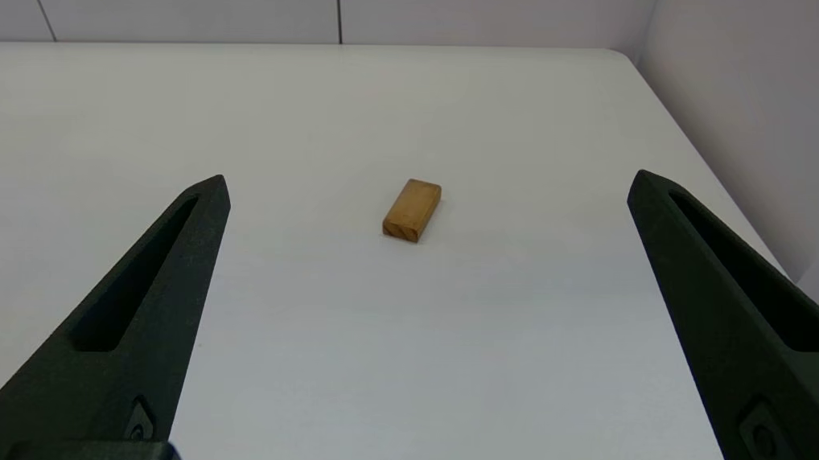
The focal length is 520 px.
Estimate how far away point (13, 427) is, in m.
0.063
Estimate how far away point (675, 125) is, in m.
0.508
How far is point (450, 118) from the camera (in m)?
0.519
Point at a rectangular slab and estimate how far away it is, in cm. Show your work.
Pixel: (413, 211)
Edge pixels: (394, 201), (430, 219)
Size in pixels = sqrt((430 - 394)^2 + (219 - 201)^2) = 40 px
True size: about 3.0 cm
Depth = focal length * true size / size in pixels = 520 * 3.0 / 40 = 39.0 cm
